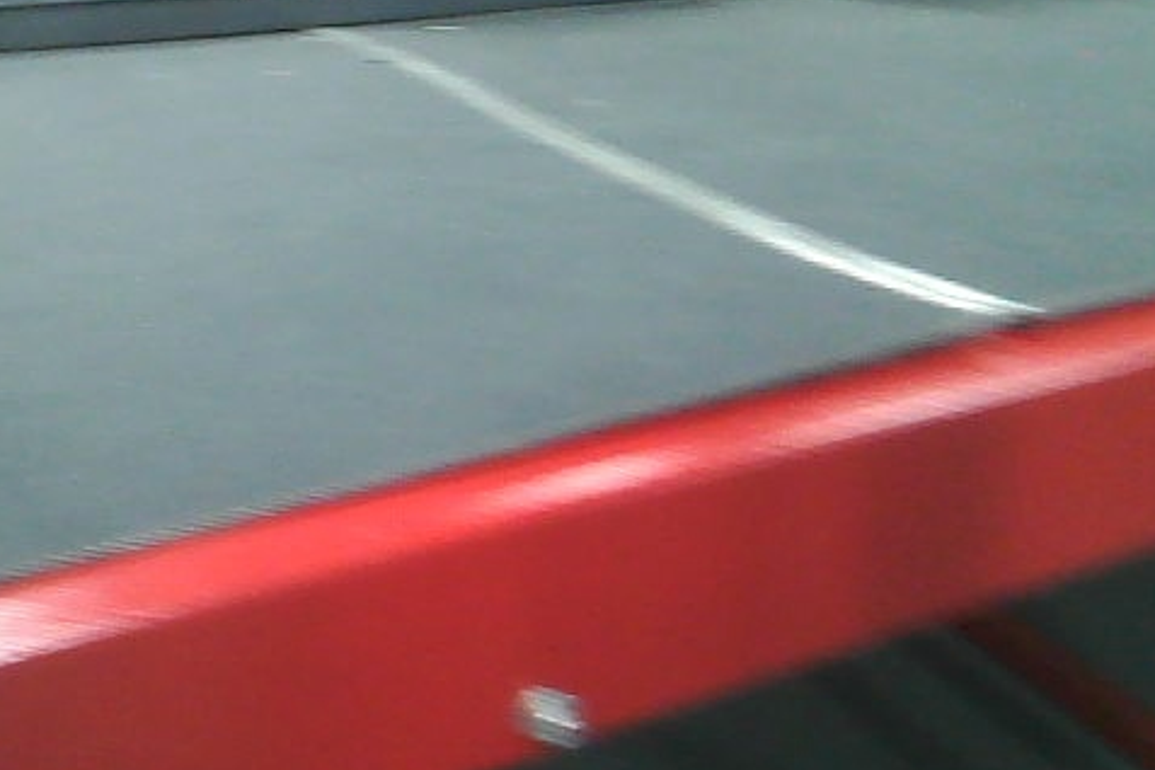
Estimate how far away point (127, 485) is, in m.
0.380
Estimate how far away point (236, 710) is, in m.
0.320
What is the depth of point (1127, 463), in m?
0.432
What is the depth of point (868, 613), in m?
0.407
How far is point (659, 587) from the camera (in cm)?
36.4
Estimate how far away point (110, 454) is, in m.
0.400
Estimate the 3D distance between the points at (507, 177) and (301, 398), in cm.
32.2
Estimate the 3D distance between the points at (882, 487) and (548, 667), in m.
0.126
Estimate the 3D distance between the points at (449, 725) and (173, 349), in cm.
20.2
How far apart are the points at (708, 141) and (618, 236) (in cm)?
20.9
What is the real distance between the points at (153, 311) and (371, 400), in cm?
13.6
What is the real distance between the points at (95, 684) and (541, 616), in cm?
12.7
